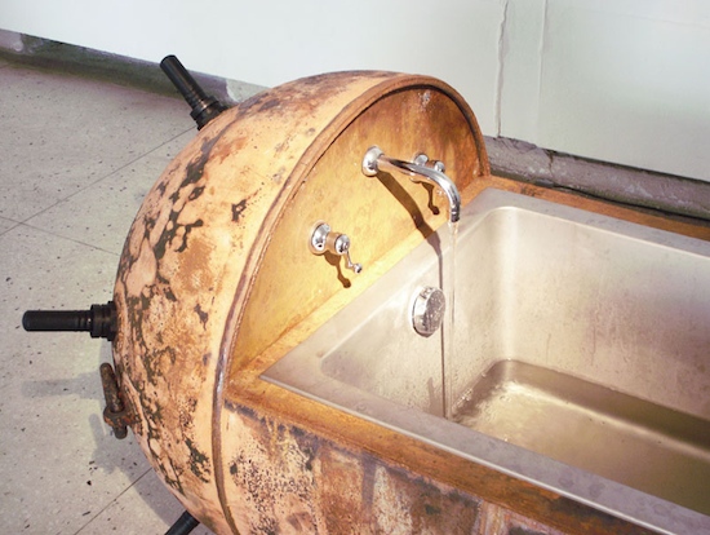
Input: For this image, determine the depth of the chrome faucet handle seen at (332, 244). A rough figure will do.
Output: 8 feet.
Input: depth of the chrome faucet spout seen at (416, 175)
A rough figure will do.
Output: 9 feet.
Input: Which of these is closer to the viewer: pixel (696, 160) or pixel (125, 282)?
Output: Pixel (125, 282).
Input: I need the actual distance from the chrome faucet spout seen at (416, 175) to the black protruding pipe seen at (75, 321), not the on-screen one. A rough figure will do.
Output: 2 feet.
Input: Would the black protruding pipe seen at (75, 321) be more than 4 feet from the camera in this shot?
Output: Yes.
Input: Between pixel (657, 313) and the chrome faucet handle seen at (332, 244), how far is it? A rough figure will do.
Output: 2 feet.
Input: Report the depth value at pixel (325, 277). A rough figure will do.
Output: 9 feet.
Input: Distance of pixel (325, 277) relative to pixel (125, 282)? A rough figure will do.
Output: 1 foot.
